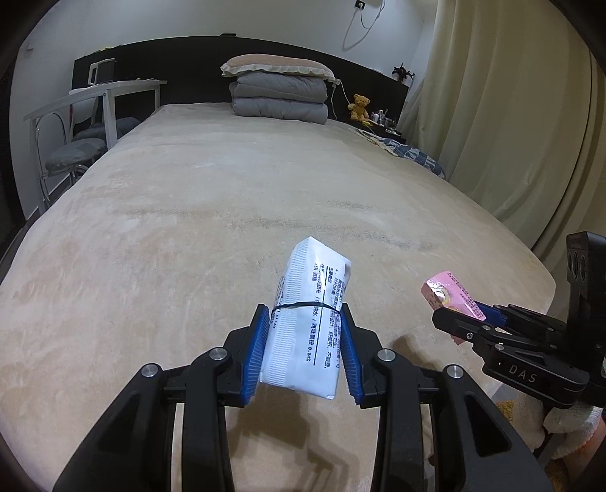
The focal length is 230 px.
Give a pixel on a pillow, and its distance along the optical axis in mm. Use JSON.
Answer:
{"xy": [278, 90], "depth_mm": 1139}

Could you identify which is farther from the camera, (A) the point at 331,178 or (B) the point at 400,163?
(B) the point at 400,163

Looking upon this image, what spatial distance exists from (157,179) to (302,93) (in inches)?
47.53

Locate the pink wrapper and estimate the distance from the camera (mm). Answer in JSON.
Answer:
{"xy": [450, 293], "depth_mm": 170}

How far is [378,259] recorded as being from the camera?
0.328 metres

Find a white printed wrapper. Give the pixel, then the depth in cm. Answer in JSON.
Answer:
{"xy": [309, 322], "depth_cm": 10.3}

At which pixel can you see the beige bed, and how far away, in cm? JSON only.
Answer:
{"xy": [189, 211], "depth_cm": 30.0}

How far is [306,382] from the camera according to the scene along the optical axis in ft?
0.290

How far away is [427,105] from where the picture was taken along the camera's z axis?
1.492m

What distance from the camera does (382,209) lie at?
1.477ft

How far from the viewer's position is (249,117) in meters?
1.128

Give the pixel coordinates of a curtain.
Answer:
(511, 113)

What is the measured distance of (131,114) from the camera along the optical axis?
1.187 m

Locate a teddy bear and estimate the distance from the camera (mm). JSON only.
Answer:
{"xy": [360, 106], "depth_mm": 1734}

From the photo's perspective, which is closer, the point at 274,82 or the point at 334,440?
the point at 334,440

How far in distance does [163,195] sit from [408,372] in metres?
0.388

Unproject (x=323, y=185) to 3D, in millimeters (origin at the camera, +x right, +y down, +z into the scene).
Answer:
(40, -142, 475)

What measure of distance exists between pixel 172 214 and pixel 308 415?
0.959 feet

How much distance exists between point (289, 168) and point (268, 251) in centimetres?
29.6

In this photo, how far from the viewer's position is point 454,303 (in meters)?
0.163

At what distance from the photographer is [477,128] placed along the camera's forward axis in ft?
3.539

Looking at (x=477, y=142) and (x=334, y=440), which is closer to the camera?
(x=334, y=440)

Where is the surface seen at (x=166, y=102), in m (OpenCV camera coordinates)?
(-1.052, -1.152, 1.276)
